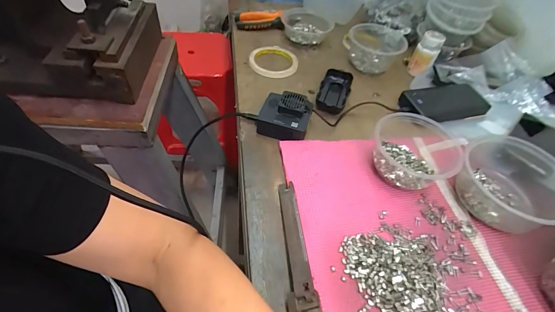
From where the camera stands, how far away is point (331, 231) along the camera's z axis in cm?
36.9

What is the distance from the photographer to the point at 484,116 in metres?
0.54

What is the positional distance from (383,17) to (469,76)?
0.790 feet

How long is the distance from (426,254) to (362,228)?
3.09 inches

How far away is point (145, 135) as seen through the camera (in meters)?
0.54

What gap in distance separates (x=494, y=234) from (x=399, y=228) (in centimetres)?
12.3

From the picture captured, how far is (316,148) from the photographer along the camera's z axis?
17.86 inches

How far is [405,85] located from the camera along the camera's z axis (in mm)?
576

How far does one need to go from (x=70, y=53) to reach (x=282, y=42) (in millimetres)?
396

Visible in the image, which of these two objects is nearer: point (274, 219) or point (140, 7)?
point (274, 219)

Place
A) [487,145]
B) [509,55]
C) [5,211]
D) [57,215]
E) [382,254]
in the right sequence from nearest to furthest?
[5,211]
[57,215]
[382,254]
[487,145]
[509,55]

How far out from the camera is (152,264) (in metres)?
0.28

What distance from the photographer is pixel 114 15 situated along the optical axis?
1.836 feet

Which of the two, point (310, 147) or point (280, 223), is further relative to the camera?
point (310, 147)

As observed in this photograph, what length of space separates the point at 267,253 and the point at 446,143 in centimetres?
34.1

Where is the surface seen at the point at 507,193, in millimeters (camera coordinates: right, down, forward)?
(332, 55, 433)

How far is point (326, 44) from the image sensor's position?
25.86 inches

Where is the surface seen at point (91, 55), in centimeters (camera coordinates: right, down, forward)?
(-29.8, -16.1, 48.1)

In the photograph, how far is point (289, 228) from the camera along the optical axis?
0.36 meters

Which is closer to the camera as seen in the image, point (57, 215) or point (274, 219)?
point (57, 215)

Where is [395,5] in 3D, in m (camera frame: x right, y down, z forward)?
(0.270, -0.343, 0.685)

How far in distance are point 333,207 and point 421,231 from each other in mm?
114

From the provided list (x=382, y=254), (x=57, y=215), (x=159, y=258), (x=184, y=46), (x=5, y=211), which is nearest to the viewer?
(x=5, y=211)
